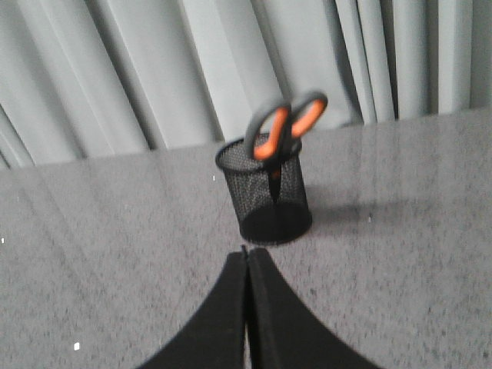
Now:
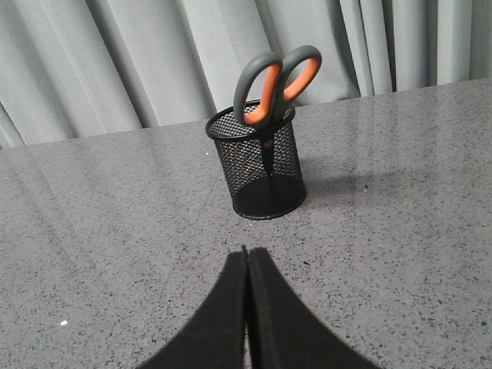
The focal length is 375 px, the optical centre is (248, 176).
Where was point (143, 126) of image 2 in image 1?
[151, 148]
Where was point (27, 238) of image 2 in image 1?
[38, 260]
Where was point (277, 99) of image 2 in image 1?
[285, 137]
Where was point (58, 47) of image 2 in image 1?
[70, 71]
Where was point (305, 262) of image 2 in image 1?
[312, 290]
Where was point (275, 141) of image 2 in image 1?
[282, 171]
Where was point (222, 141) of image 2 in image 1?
[231, 171]
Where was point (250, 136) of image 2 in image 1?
[259, 167]
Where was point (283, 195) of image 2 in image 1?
[289, 222]
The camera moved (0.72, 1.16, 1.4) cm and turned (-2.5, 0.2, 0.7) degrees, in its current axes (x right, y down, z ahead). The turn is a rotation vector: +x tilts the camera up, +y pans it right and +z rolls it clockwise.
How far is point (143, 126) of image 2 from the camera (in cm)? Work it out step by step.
In image 1: (151, 148)
Lens distortion: small
With the camera's turn undone = (151, 148) rotated by (2.5, -0.2, -0.7) degrees = (149, 133)
Disparity in y = 133 - 126 = 7 px, too small to triangulate
Depth ≈ 75.2 cm
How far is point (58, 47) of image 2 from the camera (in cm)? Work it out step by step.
In image 1: (70, 71)
Lens distortion: small
With the camera's turn undone = (70, 71) rotated by (2.5, -0.2, -0.7) degrees = (65, 55)
Disparity in y = 55 - 47 = 8 px, too small to triangulate
Depth ≈ 69.1 cm
